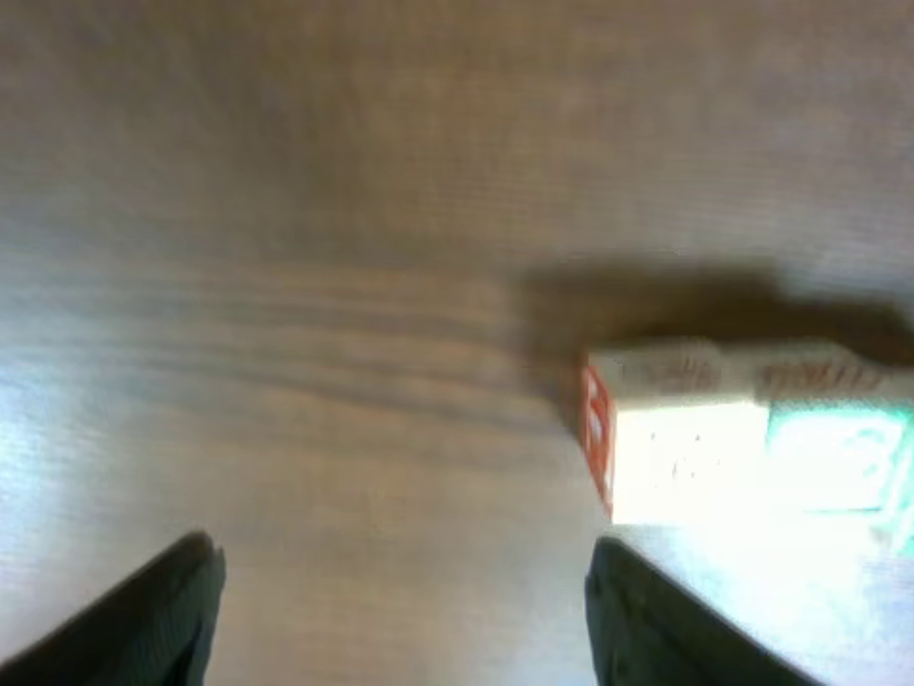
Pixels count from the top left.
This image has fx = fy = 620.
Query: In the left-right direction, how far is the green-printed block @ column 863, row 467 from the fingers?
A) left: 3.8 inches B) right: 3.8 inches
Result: B)
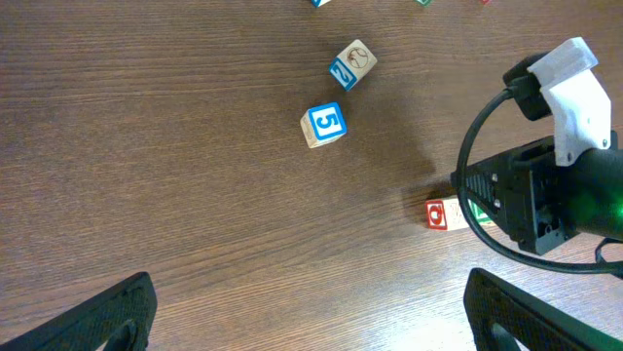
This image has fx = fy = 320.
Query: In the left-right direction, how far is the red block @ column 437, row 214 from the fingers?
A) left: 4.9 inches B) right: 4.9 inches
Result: B)
